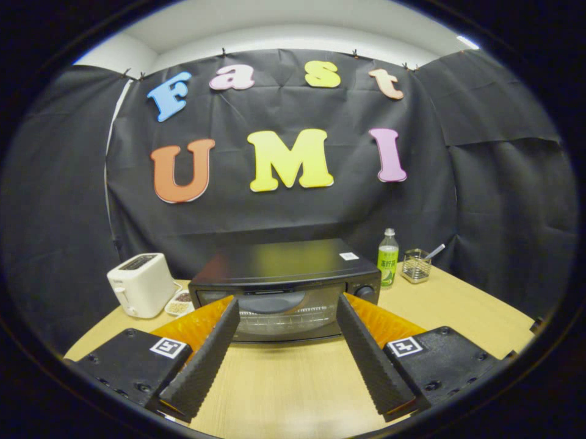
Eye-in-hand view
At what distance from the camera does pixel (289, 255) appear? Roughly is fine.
Depth: 0.38 metres.
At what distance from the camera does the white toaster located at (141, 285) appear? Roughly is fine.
Depth: 0.36 metres.
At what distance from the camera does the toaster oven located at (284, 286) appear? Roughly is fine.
Depth: 0.28 metres.
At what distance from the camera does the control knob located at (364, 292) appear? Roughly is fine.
Depth: 0.28 metres.
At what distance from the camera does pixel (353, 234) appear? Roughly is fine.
Depth: 0.80 metres.
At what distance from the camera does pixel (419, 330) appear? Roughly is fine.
Depth: 0.08 metres.
